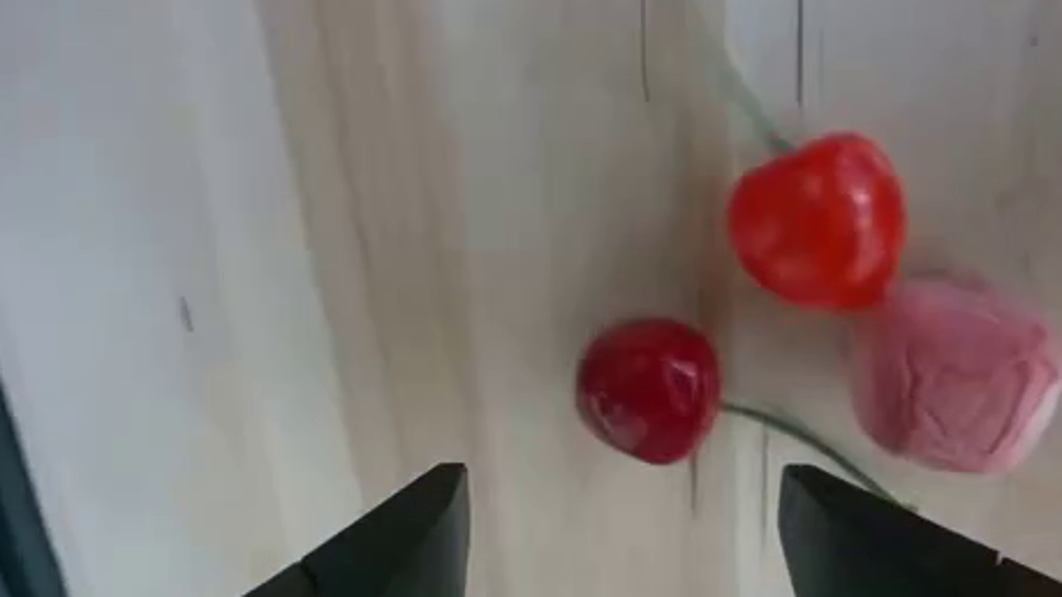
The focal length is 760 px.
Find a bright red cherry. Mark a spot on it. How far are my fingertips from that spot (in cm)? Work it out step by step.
Where the fingertips would meet: pixel (648, 498), depth ≈ 10.9 cm
Bright red cherry: pixel (820, 220), depth ≈ 10.3 cm
Ahead = object depth - fingertip depth = 10.3 - 10.9 = -0.6 cm
Right of the fingertips ≈ 2.3 cm
Down from the fingertips ≈ -3.9 cm
Straight-line distance = sqrt(ahead^2 + right^2 + down^2) = sqrt((-0.6)^2 + 2.3^2 + (-3.9)^2) = 4.6 cm
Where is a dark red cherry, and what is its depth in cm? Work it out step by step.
Pixel: (646, 387)
Opposite edges: (649, 318), (649, 463)
Size in the image = 463 - 318 = 145 px
True size ≈ 2.4 cm
Distance = focal length * true size / size in the image = 760 * 2.4 / 145 = 12.6 cm
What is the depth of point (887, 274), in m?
0.107
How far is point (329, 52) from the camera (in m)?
0.121
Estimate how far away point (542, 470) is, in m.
0.138
